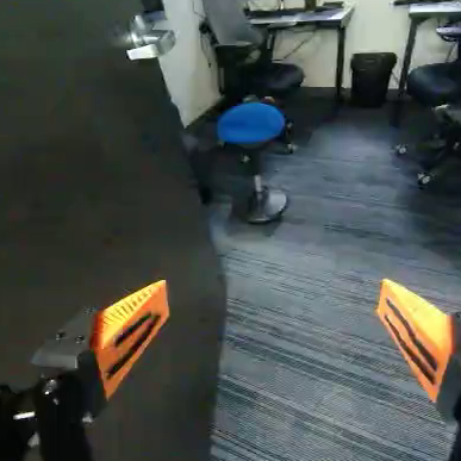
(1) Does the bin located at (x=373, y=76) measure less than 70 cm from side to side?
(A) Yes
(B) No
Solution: A
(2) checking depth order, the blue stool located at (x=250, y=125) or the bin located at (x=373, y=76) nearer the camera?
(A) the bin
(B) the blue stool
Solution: B
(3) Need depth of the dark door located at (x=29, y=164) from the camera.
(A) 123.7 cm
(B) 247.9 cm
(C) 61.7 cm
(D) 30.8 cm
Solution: D
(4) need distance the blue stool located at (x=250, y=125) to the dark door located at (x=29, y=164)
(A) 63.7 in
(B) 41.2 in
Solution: B
